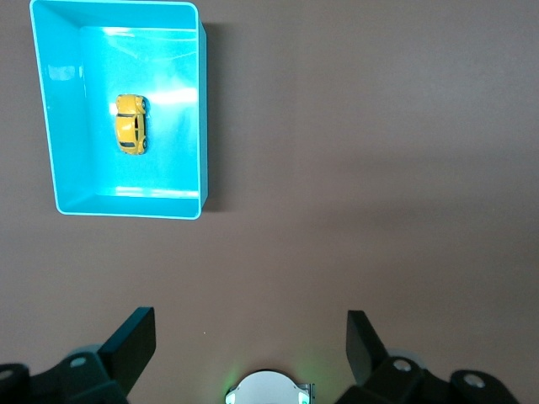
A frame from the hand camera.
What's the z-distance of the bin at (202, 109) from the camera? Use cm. ~53.8 centimetres.
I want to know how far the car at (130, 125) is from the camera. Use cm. ~56.3 centimetres.
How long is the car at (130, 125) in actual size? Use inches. ~4.1 inches.
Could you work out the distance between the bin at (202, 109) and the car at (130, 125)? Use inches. ~5.3 inches.
